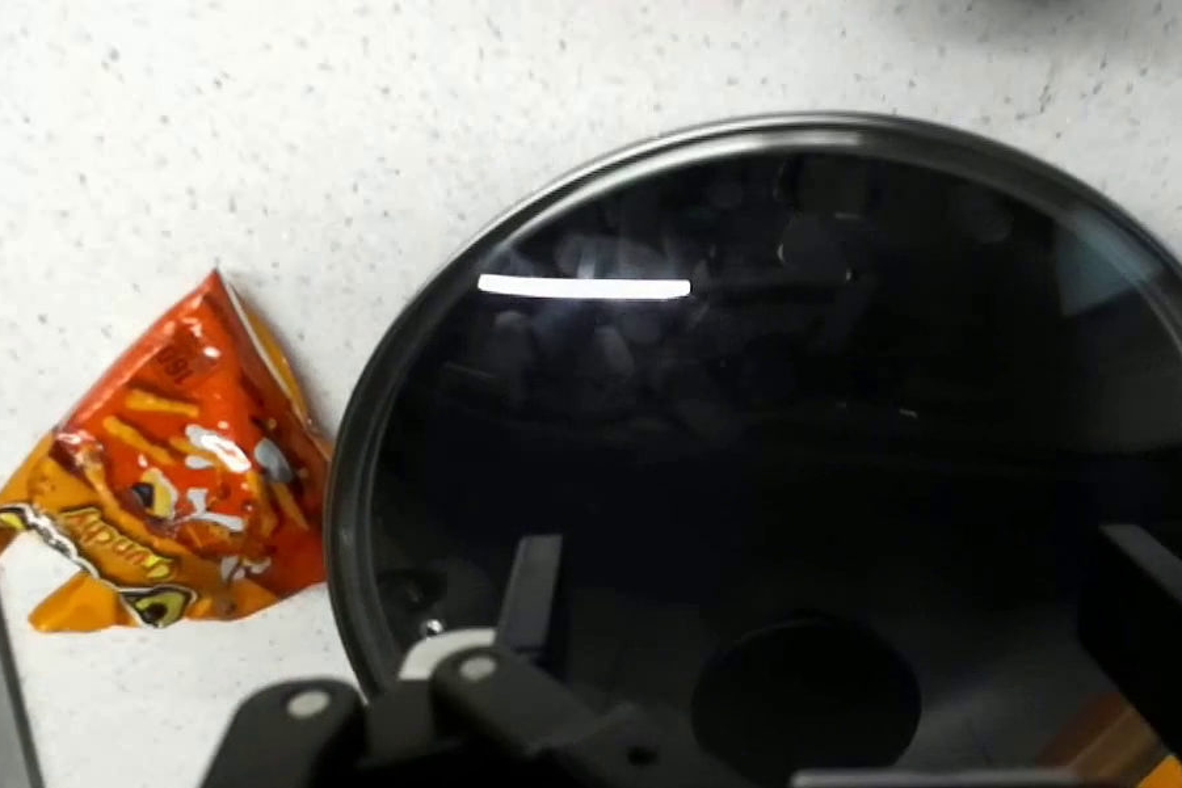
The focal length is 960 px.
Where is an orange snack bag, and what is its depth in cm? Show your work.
Location: (192, 485)
Opposite edges: (34, 628), (302, 395)
Span in pixels = sqrt((302 - 34)**2 + (628 - 395)**2) = 355 px
Actual span ~ 11.3 cm
Depth = focal length * actual span / span in pixels = 960 * 11.3 / 355 = 30.6 cm
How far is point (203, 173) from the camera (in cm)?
30.3
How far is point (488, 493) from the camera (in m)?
0.304
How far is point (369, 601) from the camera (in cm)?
30.2
